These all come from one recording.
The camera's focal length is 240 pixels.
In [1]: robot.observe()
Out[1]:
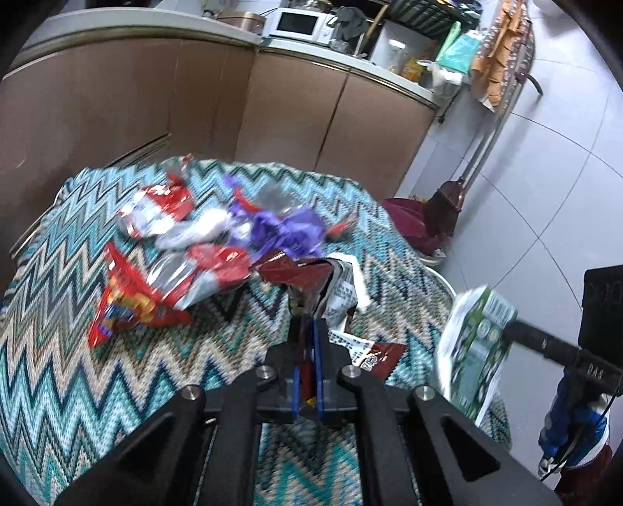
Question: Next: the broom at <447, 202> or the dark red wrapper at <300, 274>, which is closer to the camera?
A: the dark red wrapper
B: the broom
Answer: A: the dark red wrapper

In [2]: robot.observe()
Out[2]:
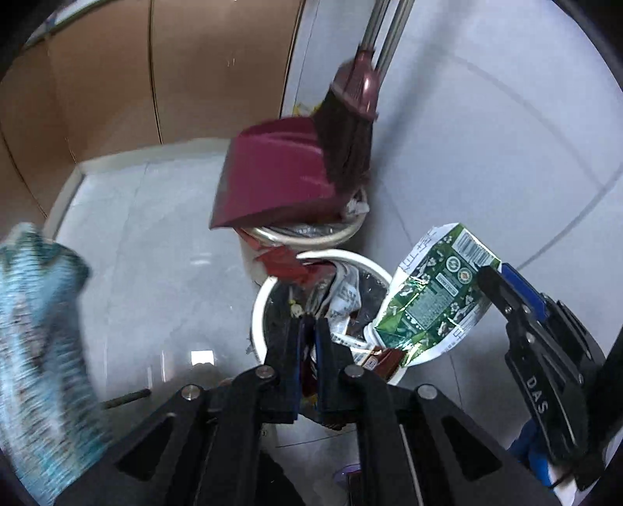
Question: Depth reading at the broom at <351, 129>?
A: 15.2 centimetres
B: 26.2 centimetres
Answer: B: 26.2 centimetres

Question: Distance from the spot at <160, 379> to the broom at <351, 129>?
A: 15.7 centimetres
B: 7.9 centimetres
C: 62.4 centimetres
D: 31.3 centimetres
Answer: C: 62.4 centimetres

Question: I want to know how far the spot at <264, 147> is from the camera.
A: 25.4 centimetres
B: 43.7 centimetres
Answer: B: 43.7 centimetres

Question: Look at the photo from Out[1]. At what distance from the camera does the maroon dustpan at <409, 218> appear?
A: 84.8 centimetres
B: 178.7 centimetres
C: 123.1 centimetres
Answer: A: 84.8 centimetres

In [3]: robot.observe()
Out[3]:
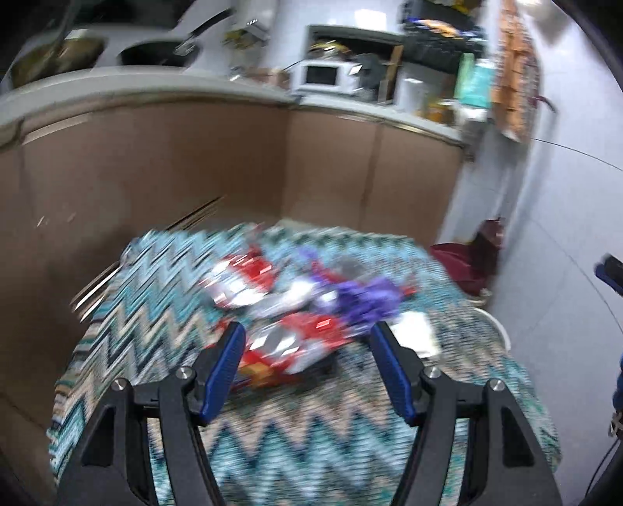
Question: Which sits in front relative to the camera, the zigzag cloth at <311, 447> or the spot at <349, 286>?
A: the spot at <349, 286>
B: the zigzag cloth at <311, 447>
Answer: B: the zigzag cloth at <311, 447>

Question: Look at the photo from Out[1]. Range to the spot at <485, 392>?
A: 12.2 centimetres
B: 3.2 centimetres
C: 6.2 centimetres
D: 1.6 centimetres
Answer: A: 12.2 centimetres

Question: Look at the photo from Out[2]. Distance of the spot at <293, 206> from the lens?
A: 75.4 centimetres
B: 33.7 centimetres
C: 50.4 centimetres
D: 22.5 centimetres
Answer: B: 33.7 centimetres

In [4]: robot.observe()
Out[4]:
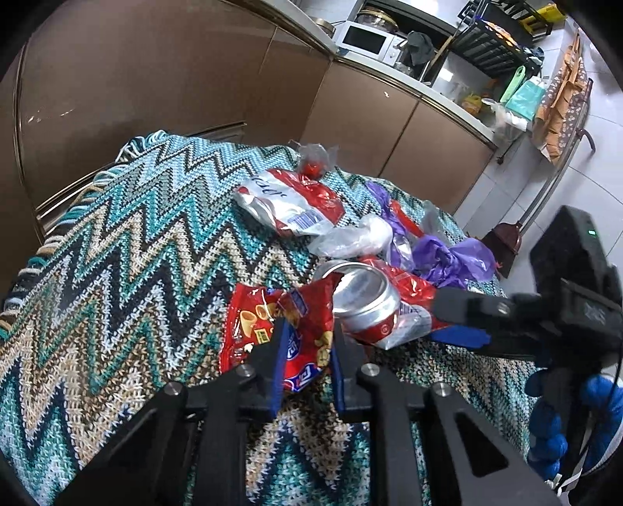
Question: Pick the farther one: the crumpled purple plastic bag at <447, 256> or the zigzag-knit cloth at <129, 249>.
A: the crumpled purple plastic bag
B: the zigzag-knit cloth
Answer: A: the crumpled purple plastic bag

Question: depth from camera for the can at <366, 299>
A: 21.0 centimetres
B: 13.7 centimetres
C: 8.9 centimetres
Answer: B: 13.7 centimetres

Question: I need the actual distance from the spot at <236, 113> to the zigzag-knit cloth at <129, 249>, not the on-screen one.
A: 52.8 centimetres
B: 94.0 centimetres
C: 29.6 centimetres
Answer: A: 52.8 centimetres

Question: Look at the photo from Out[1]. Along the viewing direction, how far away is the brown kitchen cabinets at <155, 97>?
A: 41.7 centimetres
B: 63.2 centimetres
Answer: A: 41.7 centimetres

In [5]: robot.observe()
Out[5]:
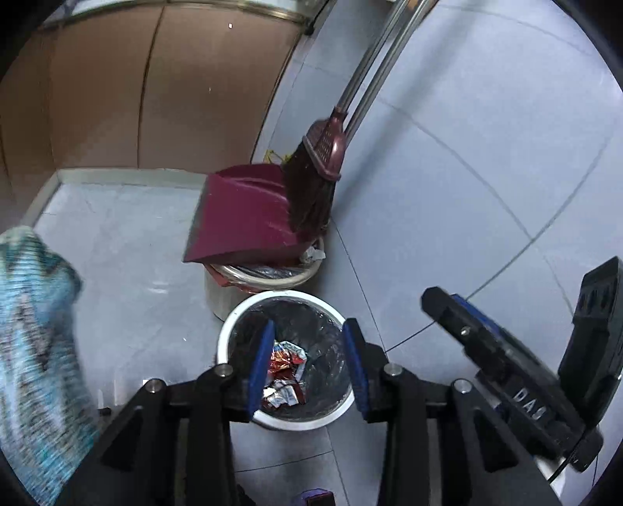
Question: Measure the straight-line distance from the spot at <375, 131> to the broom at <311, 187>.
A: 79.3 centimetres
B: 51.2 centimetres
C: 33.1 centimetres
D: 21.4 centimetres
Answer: D: 21.4 centimetres

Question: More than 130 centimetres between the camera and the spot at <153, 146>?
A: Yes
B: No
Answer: B: No

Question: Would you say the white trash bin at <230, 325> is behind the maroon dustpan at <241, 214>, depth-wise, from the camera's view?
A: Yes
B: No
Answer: B: No

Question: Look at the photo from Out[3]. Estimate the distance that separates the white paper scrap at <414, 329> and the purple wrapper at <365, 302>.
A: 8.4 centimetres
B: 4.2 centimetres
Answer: A: 8.4 centimetres

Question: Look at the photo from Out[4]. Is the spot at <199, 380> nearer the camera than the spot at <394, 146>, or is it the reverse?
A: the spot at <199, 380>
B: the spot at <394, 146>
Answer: A: the spot at <199, 380>

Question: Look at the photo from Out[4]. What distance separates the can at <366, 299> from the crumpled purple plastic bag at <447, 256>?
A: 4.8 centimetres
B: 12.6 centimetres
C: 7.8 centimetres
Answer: B: 12.6 centimetres

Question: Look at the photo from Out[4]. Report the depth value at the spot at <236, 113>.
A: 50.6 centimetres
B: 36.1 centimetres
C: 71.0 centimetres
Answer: A: 50.6 centimetres

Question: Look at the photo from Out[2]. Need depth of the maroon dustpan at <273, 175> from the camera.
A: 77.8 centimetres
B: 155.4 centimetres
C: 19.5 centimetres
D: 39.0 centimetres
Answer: D: 39.0 centimetres

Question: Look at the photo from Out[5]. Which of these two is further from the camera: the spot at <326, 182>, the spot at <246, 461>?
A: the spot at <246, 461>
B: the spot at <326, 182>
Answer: A: the spot at <246, 461>

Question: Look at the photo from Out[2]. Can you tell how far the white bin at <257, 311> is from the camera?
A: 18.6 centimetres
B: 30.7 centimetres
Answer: B: 30.7 centimetres

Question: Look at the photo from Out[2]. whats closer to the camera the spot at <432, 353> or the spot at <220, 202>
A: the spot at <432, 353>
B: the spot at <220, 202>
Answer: A: the spot at <432, 353>

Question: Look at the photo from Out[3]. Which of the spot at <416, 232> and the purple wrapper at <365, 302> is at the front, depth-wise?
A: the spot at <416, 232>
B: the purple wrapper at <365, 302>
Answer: B: the purple wrapper at <365, 302>

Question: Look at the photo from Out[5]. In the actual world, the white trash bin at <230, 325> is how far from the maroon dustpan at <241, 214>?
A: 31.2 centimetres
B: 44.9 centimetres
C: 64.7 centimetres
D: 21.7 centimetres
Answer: D: 21.7 centimetres

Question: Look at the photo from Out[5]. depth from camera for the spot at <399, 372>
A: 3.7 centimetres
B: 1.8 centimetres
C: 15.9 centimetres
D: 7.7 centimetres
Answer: D: 7.7 centimetres

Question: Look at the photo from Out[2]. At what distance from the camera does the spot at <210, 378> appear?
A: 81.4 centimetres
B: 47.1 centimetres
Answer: B: 47.1 centimetres

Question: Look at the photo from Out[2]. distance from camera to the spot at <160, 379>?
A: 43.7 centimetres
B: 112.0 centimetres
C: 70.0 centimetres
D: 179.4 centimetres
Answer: A: 43.7 centimetres

